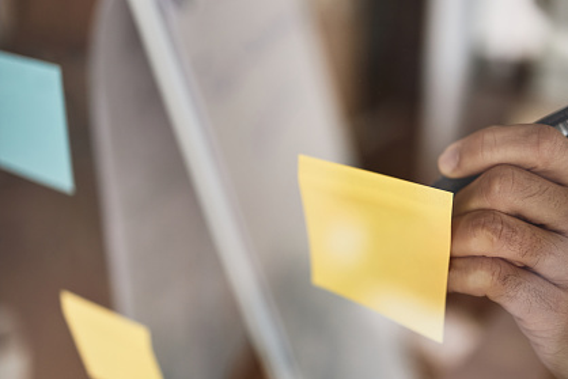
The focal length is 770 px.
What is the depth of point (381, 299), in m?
0.39
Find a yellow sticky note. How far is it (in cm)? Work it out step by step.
Position in the image: (379, 242)
Edges: (302, 155), (443, 323)
Size in pixels = √((443 − 302)² + (323 − 155)²) = 219 px
True size ≈ 10.6 cm
Depth = focal length × true size / size in pixels = 770 × 10.6 / 219 = 37.3 cm
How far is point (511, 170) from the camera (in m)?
0.33
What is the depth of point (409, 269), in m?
0.36
